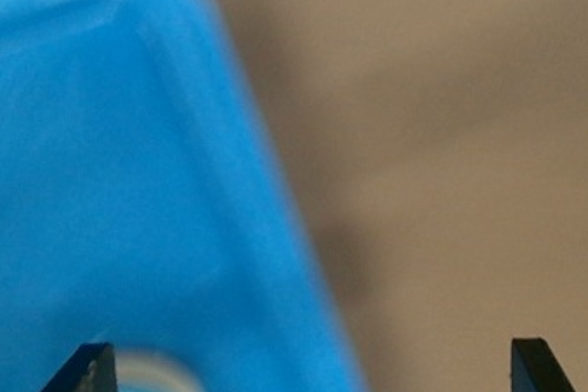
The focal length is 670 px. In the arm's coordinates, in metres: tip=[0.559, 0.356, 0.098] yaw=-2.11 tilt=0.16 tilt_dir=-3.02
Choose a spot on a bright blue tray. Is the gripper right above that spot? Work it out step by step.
Bright blue tray: at (39, 176)
Going straight down, the gripper lands at: (301, 200)
Gap right in the image ≈ -0.095 m
Gap up in the image ≈ 0.017 m
Image right, in the arm's axes = (cos(yaw), sin(yaw)) = (cos(-2.11), sin(-2.11)) = (-0.513, -0.858)
Image up, in the arm's axes = (-sin(yaw), cos(yaw)) = (0.858, -0.513)
Move = gap right × image right + gap up × image up = -0.095 × (-0.513, -0.858) + 0.017 × (0.858, -0.513) = (0.063, 0.073) m
Goal = tip + move = (0.559, 0.356) + (0.063, 0.073) = (0.622, 0.429) m
Distance to move = √(0.063² + 0.073²) = 0.096 m
Lined up (within 0.02 m)? 0.096 ≥ 0.02, so no
